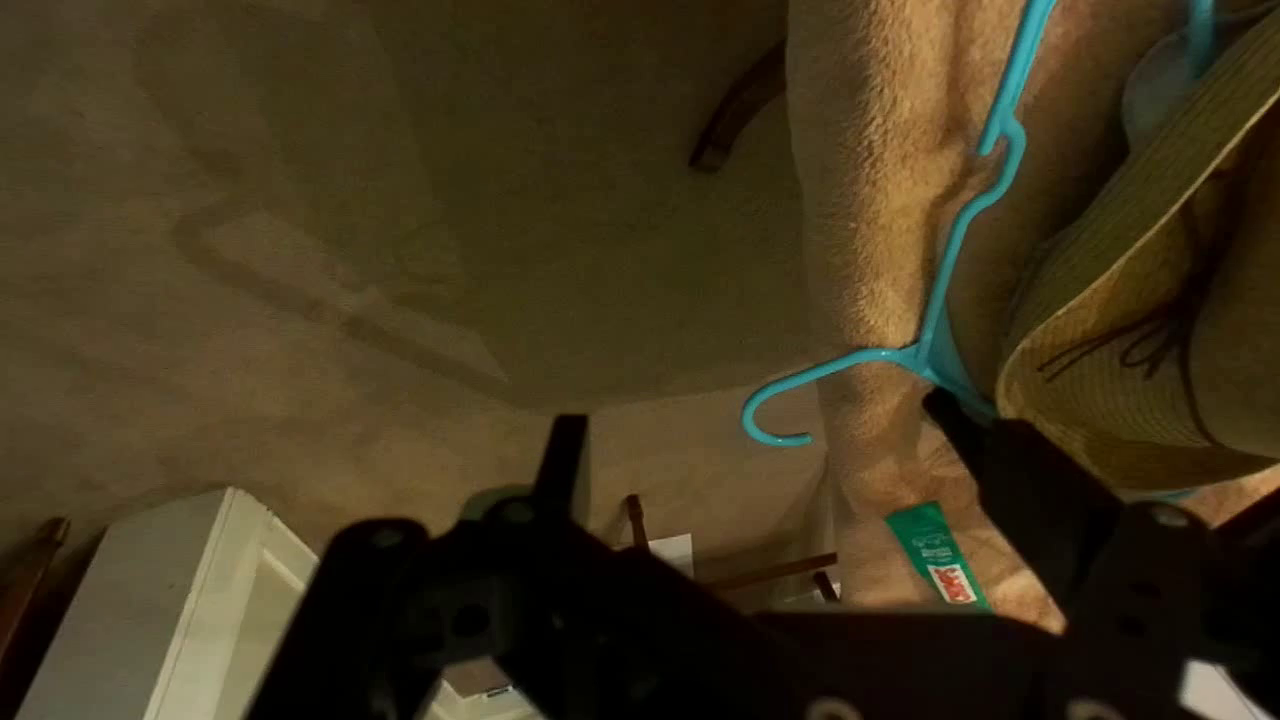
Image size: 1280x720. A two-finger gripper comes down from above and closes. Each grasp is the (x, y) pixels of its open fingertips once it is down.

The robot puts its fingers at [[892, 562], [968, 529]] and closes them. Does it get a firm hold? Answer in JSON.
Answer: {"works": true}

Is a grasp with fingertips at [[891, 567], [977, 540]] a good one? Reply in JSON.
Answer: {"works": true}

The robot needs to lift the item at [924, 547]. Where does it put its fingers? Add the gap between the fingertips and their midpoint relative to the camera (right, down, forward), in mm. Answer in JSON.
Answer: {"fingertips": [[890, 561], [970, 532]], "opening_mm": 53, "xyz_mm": [184, 120, 474]}

